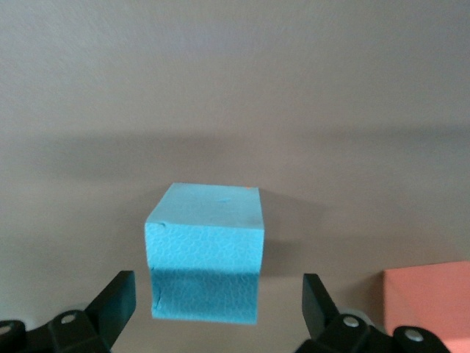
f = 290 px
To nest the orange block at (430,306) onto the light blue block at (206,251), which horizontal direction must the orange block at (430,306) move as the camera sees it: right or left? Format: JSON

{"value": "left"}

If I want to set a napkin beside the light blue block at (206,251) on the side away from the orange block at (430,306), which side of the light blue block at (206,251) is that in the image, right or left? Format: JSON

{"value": "left"}

